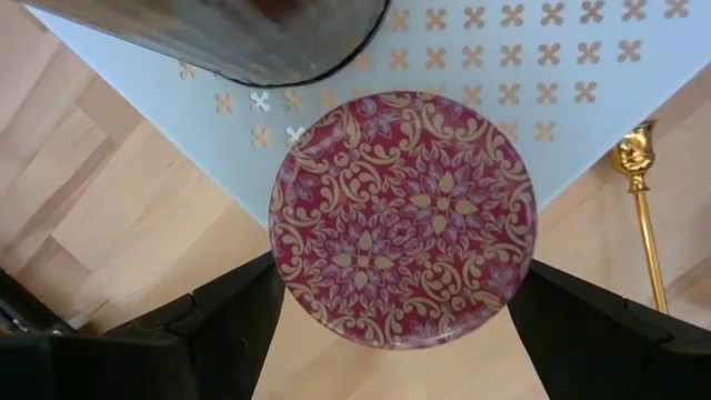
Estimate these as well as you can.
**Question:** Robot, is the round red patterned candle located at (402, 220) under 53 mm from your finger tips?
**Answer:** yes

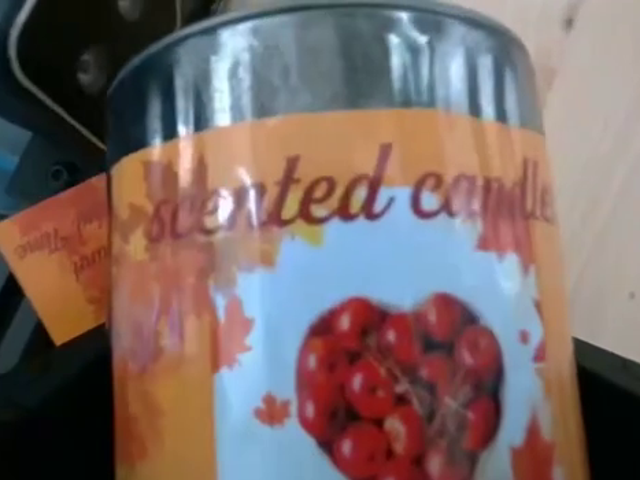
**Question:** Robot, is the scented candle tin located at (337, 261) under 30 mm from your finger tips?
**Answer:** no

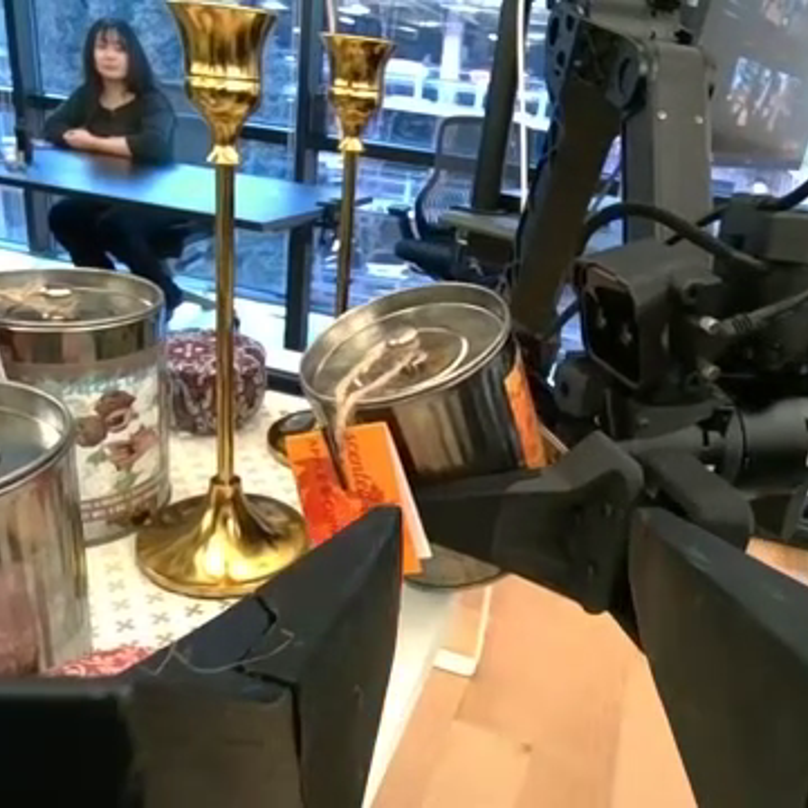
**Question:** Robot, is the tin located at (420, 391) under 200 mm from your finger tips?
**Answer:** yes

